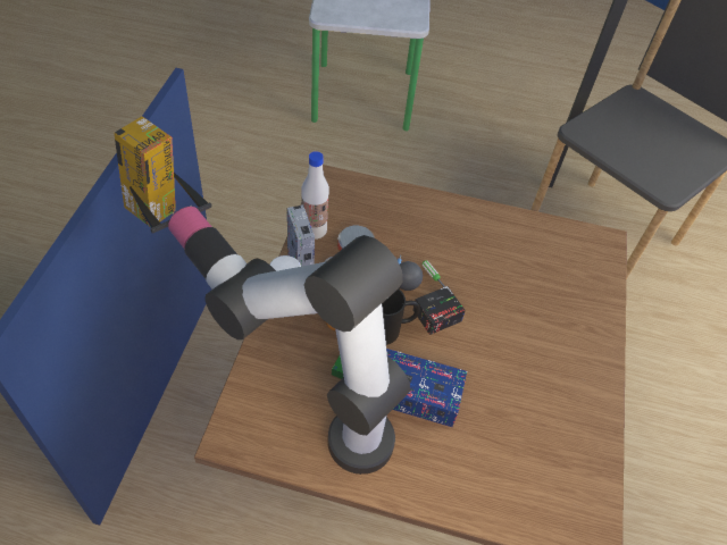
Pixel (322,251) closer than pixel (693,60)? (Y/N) Y
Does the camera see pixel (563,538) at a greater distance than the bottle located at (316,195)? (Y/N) N
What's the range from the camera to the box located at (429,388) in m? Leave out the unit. 1.33
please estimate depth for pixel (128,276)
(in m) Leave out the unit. 1.62
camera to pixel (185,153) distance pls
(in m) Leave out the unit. 1.79
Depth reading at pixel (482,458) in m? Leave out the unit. 1.31
